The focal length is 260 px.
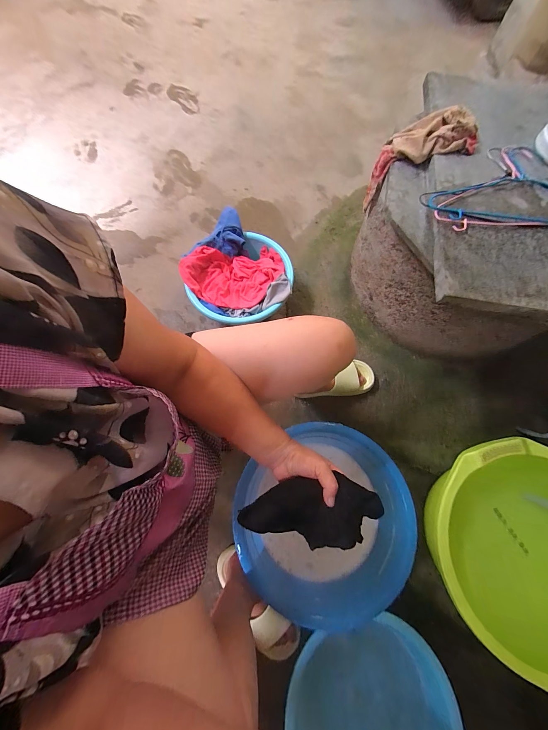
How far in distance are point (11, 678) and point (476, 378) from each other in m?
0.971

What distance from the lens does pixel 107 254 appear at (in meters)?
0.203

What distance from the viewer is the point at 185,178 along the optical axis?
1068 mm

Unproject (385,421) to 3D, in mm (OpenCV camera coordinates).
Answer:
(324, 165, 760)

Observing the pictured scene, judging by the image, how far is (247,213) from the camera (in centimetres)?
105.6

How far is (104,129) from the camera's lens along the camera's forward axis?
1090mm

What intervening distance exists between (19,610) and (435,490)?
680 millimetres

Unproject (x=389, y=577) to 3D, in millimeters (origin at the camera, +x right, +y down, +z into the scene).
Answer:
(249, 459, 566)

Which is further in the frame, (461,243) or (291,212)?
(291,212)

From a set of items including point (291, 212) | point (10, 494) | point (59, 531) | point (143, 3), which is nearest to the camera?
point (10, 494)

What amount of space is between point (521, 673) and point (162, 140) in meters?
1.852

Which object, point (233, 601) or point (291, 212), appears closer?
point (233, 601)

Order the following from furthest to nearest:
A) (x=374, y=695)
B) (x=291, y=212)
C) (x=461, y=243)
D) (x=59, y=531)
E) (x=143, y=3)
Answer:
1. (x=143, y=3)
2. (x=291, y=212)
3. (x=374, y=695)
4. (x=461, y=243)
5. (x=59, y=531)

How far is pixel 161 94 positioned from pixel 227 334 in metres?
1.448

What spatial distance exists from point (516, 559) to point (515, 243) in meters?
0.673

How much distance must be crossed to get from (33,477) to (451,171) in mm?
819

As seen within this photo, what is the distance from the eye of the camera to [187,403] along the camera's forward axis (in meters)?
0.347

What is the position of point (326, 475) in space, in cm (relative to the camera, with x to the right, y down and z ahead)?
(7.3, 15.6, 36.8)

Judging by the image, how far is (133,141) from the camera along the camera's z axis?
107.6 cm

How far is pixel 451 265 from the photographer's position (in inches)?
18.53

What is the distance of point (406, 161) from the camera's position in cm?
58.5

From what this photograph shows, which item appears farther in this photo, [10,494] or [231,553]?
[231,553]

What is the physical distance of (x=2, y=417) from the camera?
5.62 inches
